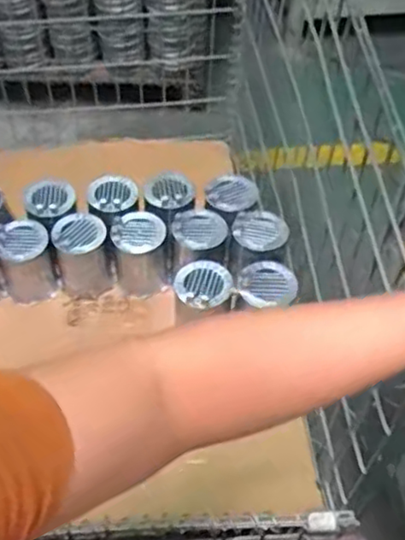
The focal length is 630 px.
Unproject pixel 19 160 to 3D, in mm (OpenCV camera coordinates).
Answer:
(-431, -253, 1489)

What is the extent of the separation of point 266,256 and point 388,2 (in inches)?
53.85

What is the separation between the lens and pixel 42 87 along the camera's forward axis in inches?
73.07

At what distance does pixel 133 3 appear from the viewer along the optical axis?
1.64 meters

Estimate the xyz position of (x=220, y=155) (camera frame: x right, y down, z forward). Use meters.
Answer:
(0.037, -0.252, 1.489)

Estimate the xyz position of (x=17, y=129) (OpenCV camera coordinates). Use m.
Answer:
(-0.502, -0.374, 1.730)

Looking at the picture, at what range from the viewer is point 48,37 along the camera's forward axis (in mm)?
1705

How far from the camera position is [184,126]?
184.3 centimetres

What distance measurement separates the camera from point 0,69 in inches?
69.19

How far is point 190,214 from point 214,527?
499 millimetres

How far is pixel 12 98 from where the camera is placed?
6.052 ft

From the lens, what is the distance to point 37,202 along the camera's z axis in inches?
41.45

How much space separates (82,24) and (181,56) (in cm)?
26.5

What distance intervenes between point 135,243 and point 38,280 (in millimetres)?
184

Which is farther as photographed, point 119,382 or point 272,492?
point 272,492

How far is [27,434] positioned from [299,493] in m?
0.79

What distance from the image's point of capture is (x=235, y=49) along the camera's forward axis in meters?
1.37

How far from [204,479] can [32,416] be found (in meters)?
0.69

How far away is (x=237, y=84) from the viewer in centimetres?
143.3

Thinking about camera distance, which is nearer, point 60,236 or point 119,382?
point 119,382
